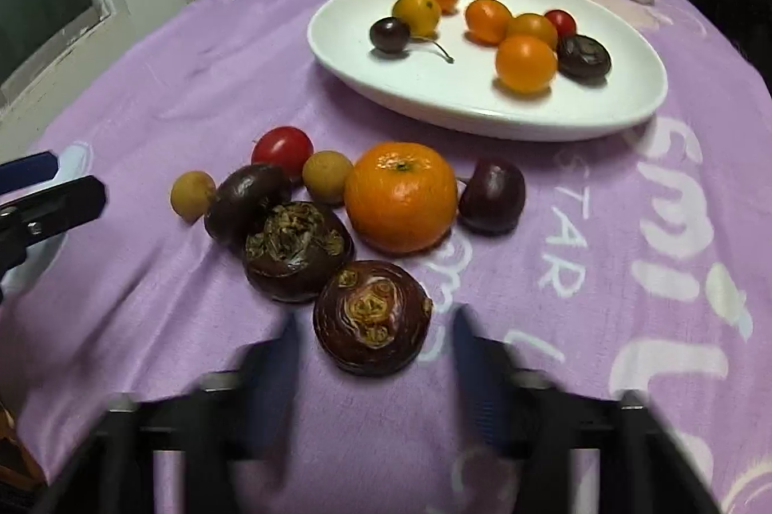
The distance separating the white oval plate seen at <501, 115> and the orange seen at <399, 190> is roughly 5.5 cm.
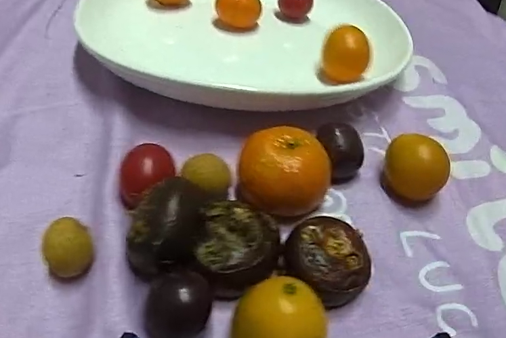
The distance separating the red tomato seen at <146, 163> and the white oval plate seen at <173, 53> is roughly 13.0 cm.
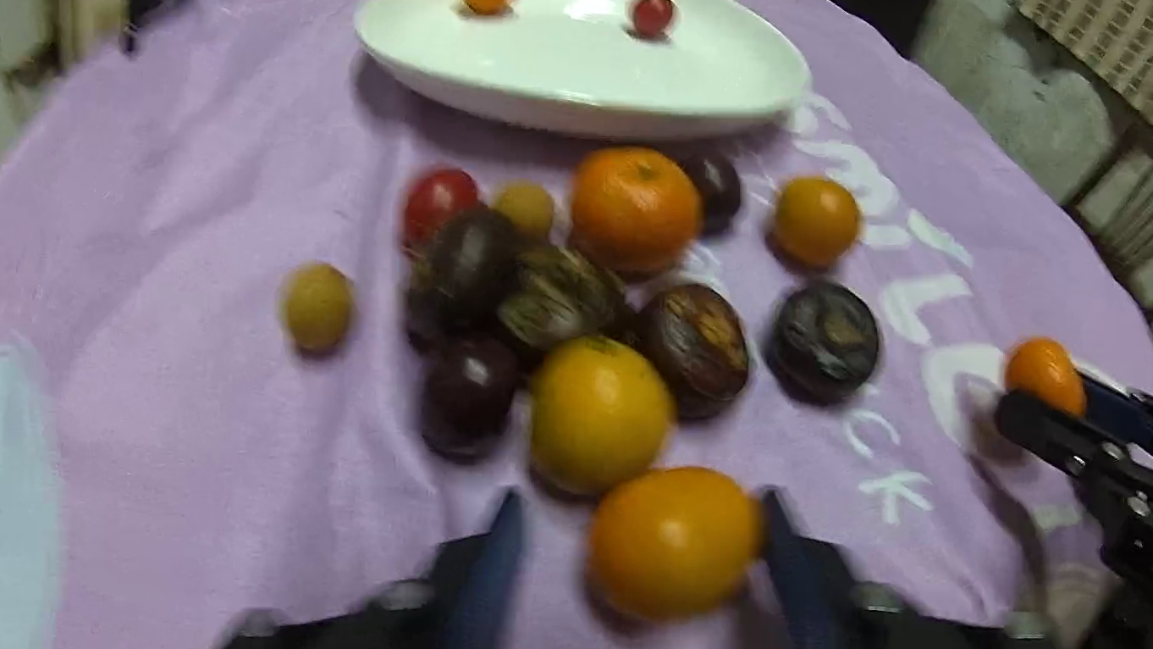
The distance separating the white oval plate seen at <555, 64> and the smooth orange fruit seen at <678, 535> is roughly 24.8 cm.
